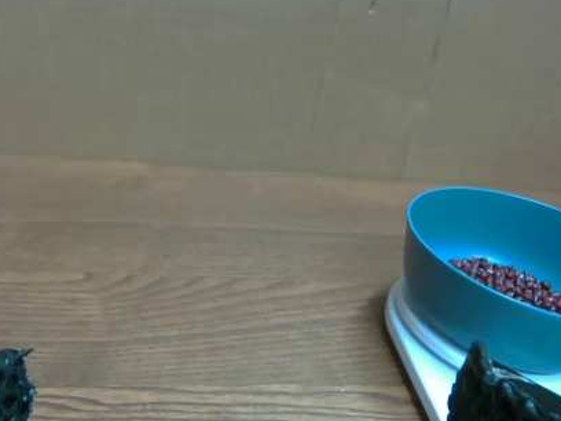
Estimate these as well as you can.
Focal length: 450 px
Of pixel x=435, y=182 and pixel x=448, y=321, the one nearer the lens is pixel x=448, y=321.
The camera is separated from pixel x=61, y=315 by 327 mm.
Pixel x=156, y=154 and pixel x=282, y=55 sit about 212 mm from each other.
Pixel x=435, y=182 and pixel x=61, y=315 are 546 mm apart.
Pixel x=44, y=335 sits 308 mm from the camera.
